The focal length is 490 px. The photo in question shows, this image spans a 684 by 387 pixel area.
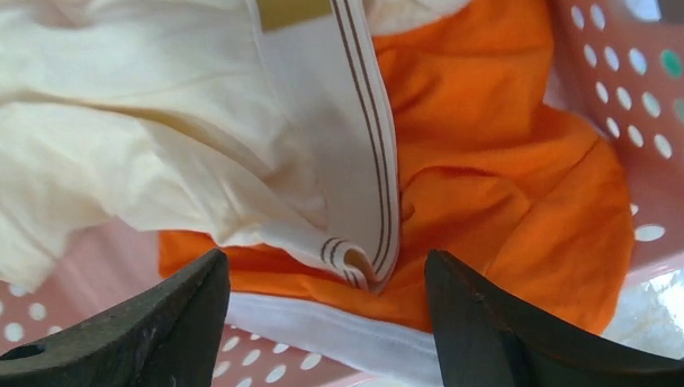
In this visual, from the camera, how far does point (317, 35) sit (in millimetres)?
154

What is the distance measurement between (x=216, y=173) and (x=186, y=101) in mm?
27

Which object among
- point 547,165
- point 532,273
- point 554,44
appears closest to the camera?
point 532,273

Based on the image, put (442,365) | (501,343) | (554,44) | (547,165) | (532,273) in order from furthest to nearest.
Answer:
(554,44) → (547,165) → (532,273) → (442,365) → (501,343)

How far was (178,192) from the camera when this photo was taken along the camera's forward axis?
18.8 cm

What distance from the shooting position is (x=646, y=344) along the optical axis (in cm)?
24.5

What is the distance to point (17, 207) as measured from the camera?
0.202 m

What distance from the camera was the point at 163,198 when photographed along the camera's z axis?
0.628 ft

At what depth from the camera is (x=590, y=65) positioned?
17.8 centimetres

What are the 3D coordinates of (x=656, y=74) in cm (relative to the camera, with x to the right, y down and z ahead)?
(9.1, -3.4, 14.0)

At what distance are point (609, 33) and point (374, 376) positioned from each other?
13.4 centimetres

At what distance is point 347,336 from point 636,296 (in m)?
0.161

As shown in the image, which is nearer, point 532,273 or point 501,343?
point 501,343

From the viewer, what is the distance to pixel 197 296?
10.7 cm

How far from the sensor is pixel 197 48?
0.156 m

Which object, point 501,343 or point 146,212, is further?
point 146,212

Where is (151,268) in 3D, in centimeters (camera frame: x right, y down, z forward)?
(-9.6, 3.8, 24.5)

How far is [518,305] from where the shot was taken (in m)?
0.098

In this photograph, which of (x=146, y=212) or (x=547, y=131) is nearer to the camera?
(x=547, y=131)

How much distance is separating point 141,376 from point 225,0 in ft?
0.394

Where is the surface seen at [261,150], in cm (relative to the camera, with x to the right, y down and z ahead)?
(-2.9, -1.5, 17.4)

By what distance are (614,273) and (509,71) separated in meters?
0.078

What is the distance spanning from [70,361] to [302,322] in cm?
11.6
